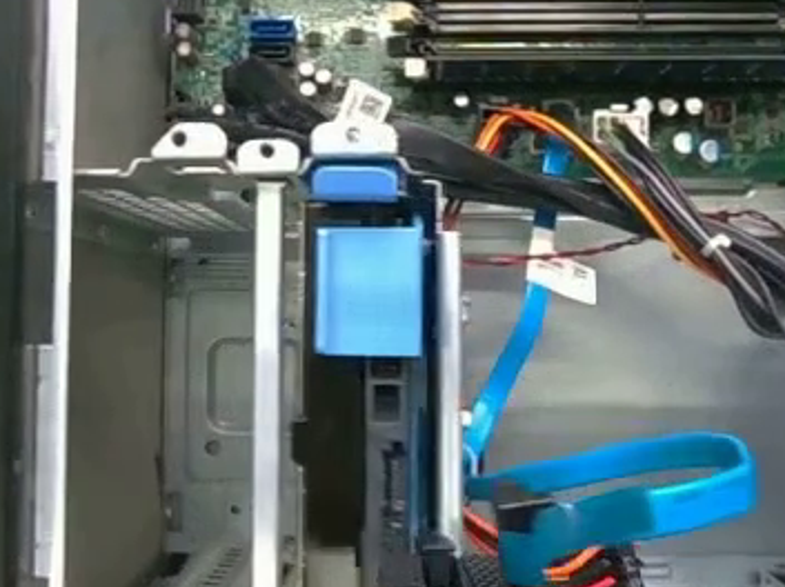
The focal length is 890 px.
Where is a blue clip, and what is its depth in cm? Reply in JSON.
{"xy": [541, 530], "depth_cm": 18.3}
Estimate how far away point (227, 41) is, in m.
0.33
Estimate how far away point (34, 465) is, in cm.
16.9
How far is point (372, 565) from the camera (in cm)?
18.0
